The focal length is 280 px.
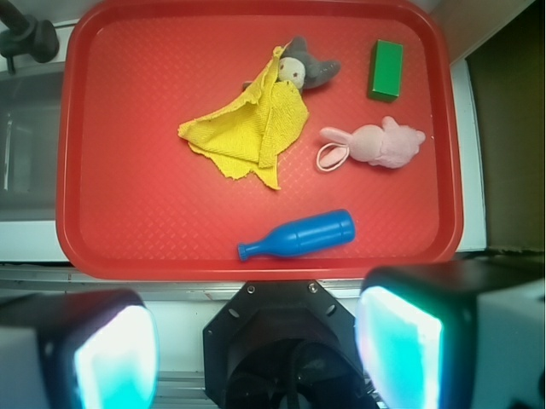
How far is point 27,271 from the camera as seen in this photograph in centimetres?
28.1

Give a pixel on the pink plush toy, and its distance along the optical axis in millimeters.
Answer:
(375, 143), 255 millimeters

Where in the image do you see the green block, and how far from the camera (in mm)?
[386,70], 278 mm

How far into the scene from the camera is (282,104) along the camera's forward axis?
256 mm

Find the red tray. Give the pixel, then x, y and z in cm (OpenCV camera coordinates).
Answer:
(86,170), at (-17.7, -3.9, 28.1)

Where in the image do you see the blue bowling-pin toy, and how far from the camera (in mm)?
(299, 235), 254 mm

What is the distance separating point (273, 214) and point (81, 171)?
0.660ft

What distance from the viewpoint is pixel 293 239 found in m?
0.254

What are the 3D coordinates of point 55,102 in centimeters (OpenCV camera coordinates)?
(-22.5, -11.7, 29.2)

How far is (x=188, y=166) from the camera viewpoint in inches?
11.13

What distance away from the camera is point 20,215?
28.4 cm

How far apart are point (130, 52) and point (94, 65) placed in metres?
0.042

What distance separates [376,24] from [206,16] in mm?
188

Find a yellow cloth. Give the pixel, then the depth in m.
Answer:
(252,128), 0.272 m

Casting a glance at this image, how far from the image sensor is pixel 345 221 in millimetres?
254

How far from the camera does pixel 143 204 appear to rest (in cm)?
28.0

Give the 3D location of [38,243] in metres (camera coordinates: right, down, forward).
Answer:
(-0.234, 0.037, 0.283)

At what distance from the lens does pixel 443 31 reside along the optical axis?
0.280m

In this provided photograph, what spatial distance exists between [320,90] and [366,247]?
0.169 metres
